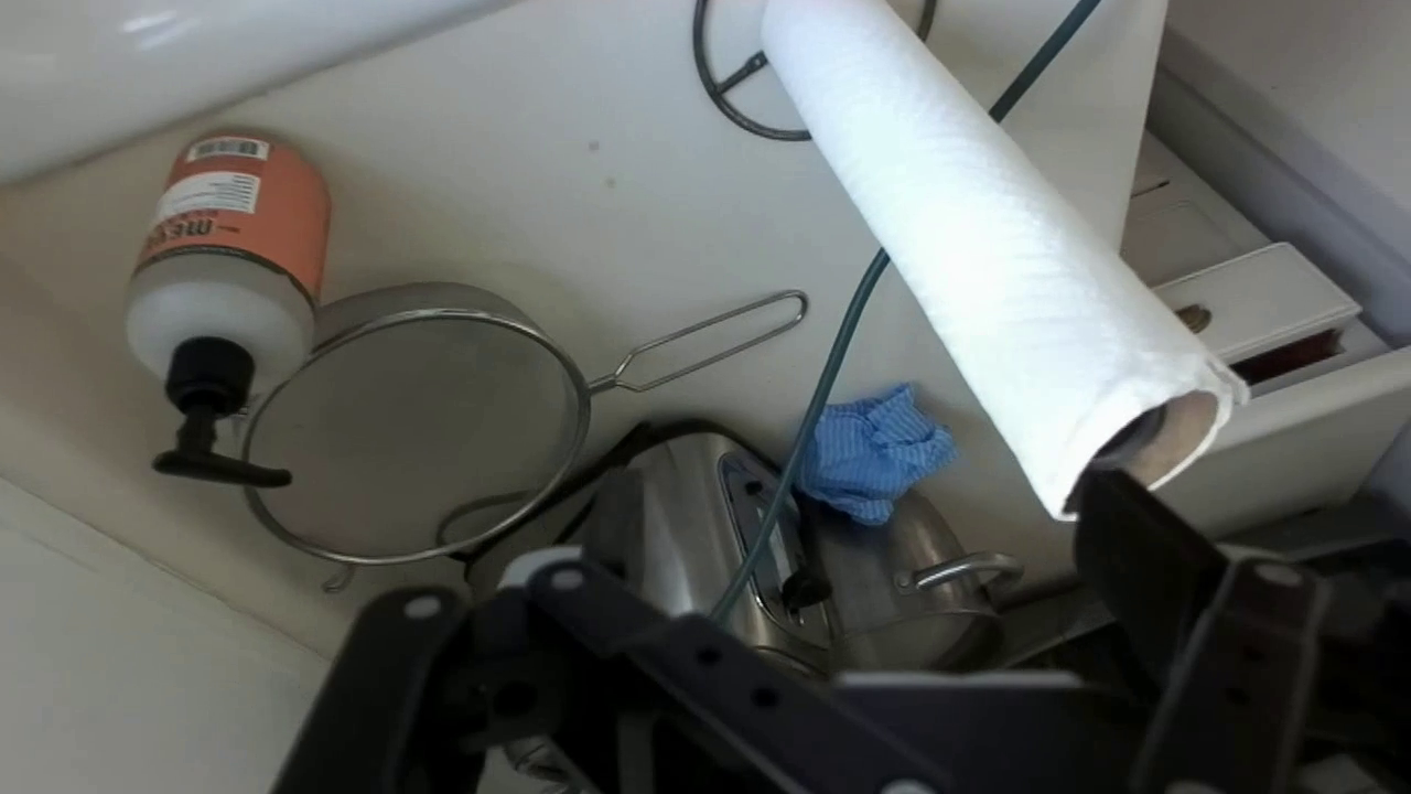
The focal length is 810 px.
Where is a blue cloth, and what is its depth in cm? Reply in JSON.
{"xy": [876, 453], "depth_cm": 63.2}
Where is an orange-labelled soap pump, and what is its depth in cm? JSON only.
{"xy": [232, 236], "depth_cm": 31.2}
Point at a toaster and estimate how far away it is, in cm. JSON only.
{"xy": [684, 508], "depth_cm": 55.8}
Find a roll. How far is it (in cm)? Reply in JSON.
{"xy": [948, 211], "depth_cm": 25.7}
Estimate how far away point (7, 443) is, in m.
0.375
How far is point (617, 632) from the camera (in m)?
0.100
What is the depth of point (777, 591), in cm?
55.7
